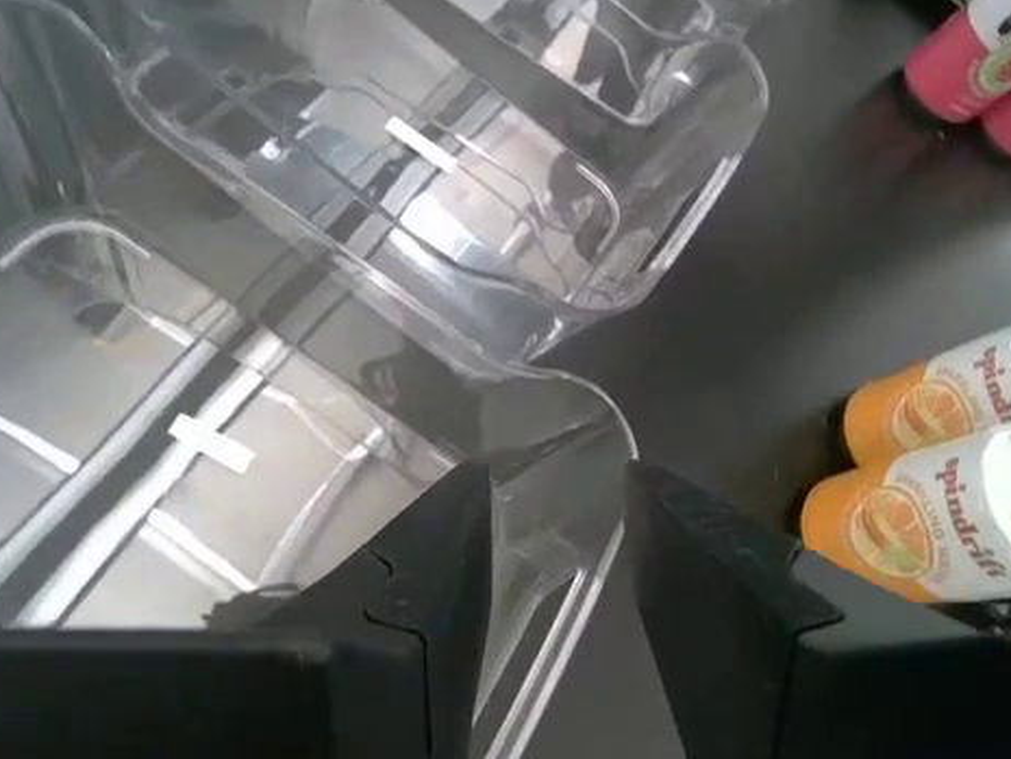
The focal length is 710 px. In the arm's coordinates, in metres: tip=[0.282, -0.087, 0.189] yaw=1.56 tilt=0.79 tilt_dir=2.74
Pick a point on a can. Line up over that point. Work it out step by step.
Can: at (1003, 516)
Where the gripper would land: (353, 588)
Gap right in the image ≈ 0.216 m
Gap up in the image ≈ 0.021 m
Image right, in the arm's axes = (cos(yaw), sin(yaw)) = (cos(1.56), sin(1.56)) = (0.011, 1.000)
Image up, in the arm's axes = (-sin(yaw), cos(yaw)) = (-1.000, 0.011)
Move = gap right × image right + gap up × image up = 0.216 × (0.011, 1.000) + 0.021 × (-1.000, 0.011) = (-0.019, 0.216) m
Target = tip + move = (0.282, -0.087) + (-0.019, 0.216) = (0.263, 0.129) m
Length of the move = √((-0.019)² + 0.216²) = 0.217 m
Lined up already (within 0.02 m)? 0.217 ≥ 0.02, so no
